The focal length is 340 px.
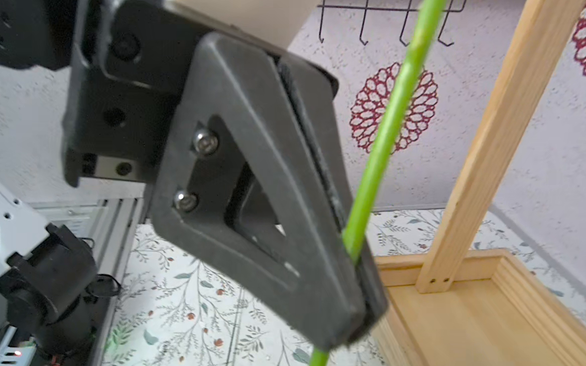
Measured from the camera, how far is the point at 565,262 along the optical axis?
63.9 centimetres

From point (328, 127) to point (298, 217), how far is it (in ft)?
0.095

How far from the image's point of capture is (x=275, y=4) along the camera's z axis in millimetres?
113

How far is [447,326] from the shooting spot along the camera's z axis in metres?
0.475

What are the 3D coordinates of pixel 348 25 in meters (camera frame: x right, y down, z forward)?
(0.085, -0.234, 0.595)

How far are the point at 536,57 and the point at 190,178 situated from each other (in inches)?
15.43

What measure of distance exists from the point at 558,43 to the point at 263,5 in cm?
37.1

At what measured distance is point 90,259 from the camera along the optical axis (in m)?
0.354

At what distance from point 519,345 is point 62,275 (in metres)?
0.566

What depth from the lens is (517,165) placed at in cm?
74.2

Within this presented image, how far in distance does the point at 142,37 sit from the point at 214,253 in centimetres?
5.8

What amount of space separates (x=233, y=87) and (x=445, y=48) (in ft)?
2.175

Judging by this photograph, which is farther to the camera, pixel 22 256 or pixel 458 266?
pixel 458 266

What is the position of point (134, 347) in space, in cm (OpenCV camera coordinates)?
(-20.4, 19.7, 39.5)

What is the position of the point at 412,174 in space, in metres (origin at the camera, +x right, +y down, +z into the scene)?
(0.256, -0.011, 0.781)

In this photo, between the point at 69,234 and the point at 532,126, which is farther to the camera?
the point at 532,126

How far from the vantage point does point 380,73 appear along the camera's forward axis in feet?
2.141

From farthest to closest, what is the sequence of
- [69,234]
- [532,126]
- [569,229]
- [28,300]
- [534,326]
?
[532,126], [569,229], [534,326], [69,234], [28,300]

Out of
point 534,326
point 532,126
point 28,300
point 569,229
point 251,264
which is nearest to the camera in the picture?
point 251,264

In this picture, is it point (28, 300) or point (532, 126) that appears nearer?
point (28, 300)

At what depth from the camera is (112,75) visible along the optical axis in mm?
87

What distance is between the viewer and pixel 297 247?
0.081m

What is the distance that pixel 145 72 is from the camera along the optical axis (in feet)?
0.295
